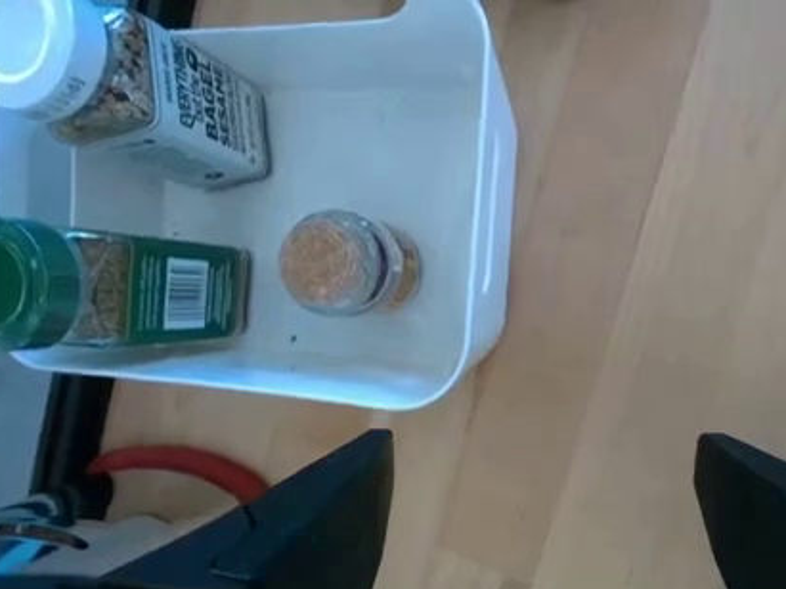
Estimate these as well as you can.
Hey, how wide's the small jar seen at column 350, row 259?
around 0.038 meters
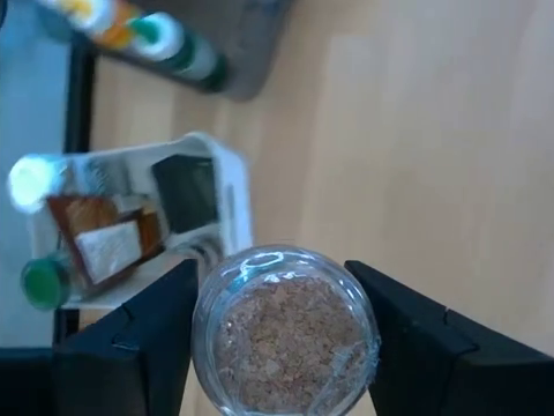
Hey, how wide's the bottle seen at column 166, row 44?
around 0.033 meters
